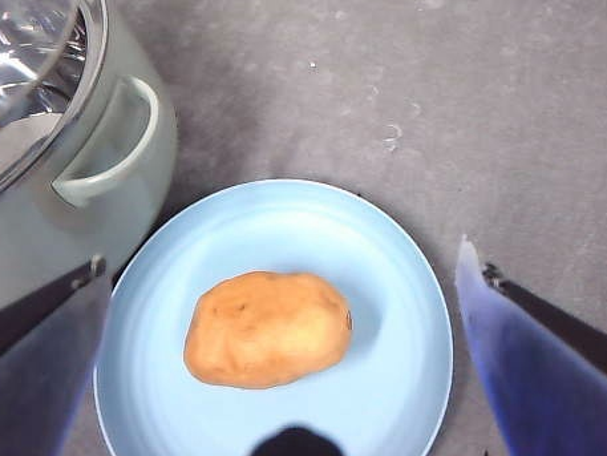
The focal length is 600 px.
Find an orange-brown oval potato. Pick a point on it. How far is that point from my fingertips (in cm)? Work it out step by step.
Where the fingertips would meet: at (286, 273), depth ≈ 13.4 cm
Orange-brown oval potato: at (266, 329), depth ≈ 30.0 cm
Ahead = object depth − fingertip depth = 30.0 − 13.4 = 16.6 cm
Right of the fingertips ≈ -1.0 cm
Down from the fingertips ≈ 6.0 cm
Total distance = √(ahead² + right² + down²) = √(16.6² + (-1.0)² + 6.0²) = 17.7 cm
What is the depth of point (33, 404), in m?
0.09
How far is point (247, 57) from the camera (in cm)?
47.5
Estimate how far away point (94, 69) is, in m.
0.30
